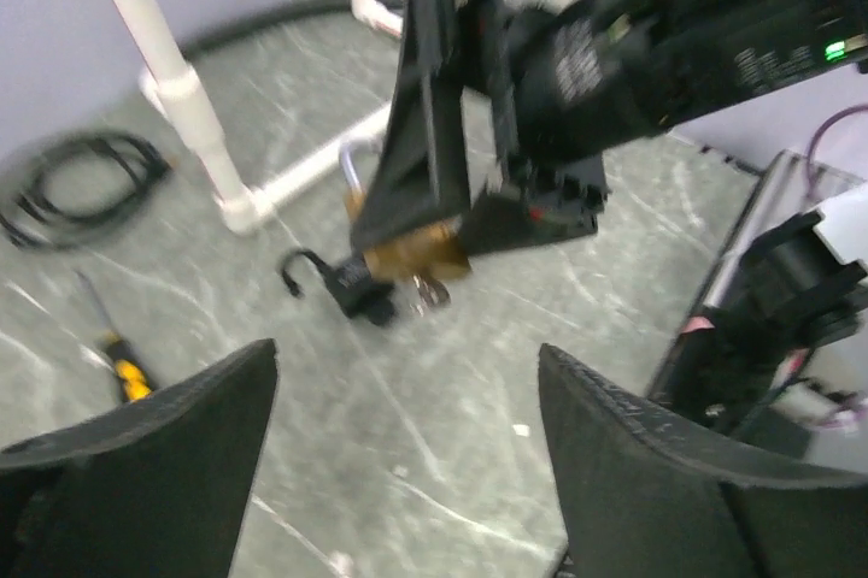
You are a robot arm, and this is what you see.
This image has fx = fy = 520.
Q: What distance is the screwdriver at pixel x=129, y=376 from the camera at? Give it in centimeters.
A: 42.8
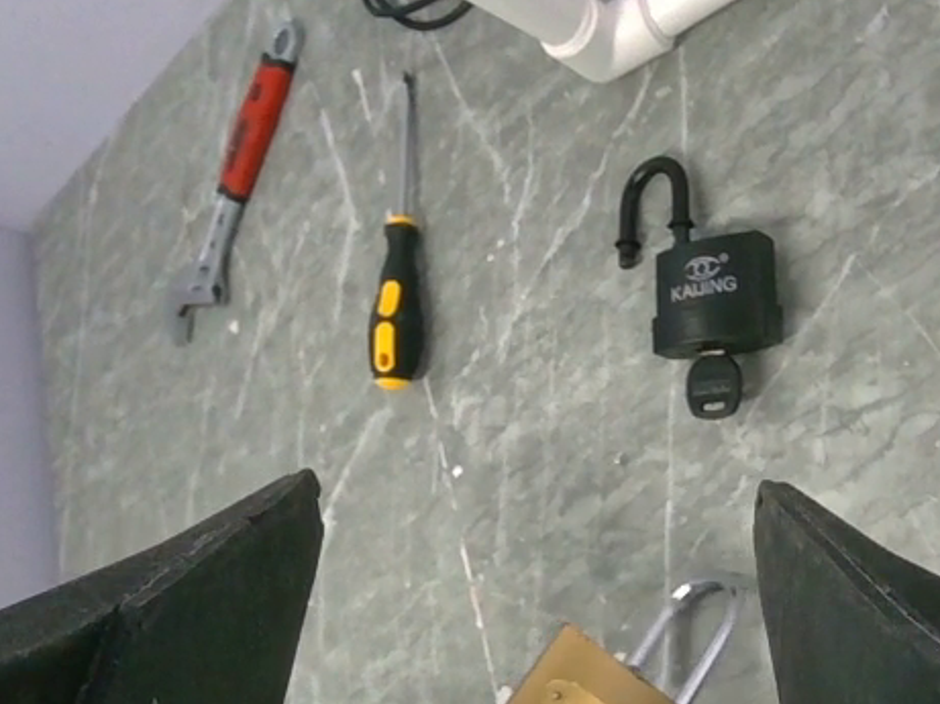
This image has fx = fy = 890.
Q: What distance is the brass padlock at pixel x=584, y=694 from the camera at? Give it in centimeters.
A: 33.3
